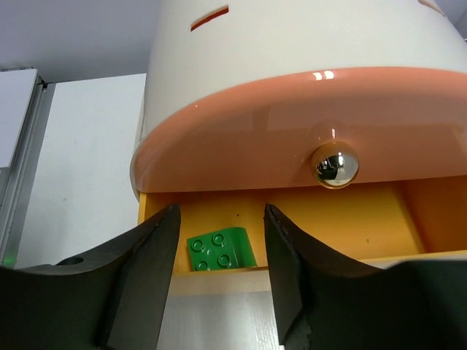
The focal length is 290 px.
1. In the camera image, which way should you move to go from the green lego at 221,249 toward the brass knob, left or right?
right
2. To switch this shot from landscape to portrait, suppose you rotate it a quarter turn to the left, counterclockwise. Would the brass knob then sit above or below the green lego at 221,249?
above
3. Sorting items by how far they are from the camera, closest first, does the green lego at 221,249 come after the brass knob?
yes
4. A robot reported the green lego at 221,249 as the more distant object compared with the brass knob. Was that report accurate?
yes
